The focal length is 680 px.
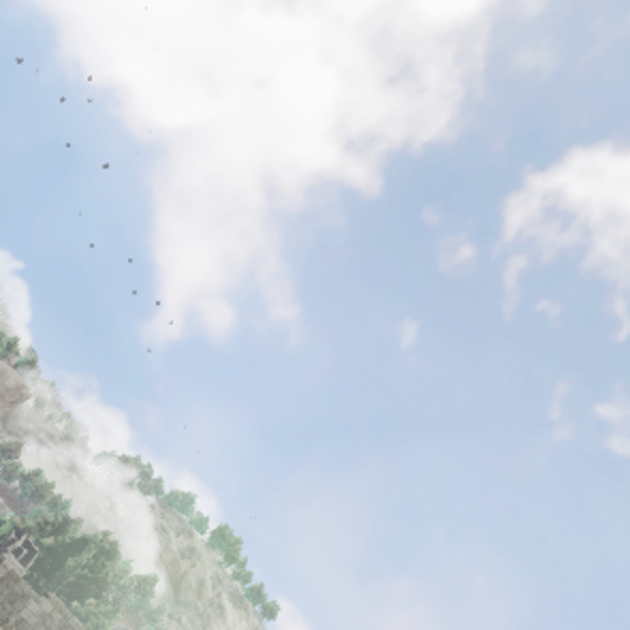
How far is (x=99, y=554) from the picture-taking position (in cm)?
7109

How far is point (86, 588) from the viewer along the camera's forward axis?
68769 mm

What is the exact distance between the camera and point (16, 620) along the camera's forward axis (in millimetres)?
26775

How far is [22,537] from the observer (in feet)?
211

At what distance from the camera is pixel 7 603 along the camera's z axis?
31.5 m
